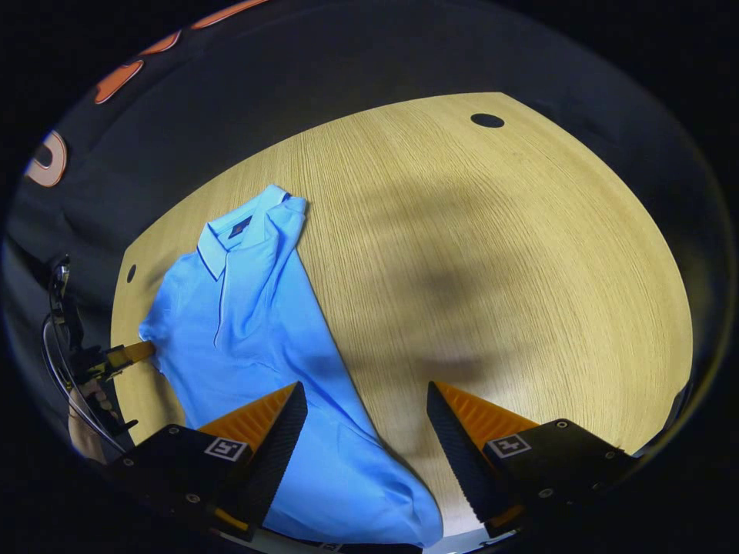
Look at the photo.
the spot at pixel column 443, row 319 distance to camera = 0.19 metres
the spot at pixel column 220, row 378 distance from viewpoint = 0.22 metres
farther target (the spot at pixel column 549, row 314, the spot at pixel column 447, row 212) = the spot at pixel column 447, row 212
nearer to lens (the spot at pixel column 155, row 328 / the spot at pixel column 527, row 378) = the spot at pixel column 527, row 378
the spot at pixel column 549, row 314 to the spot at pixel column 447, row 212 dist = 0.15 metres
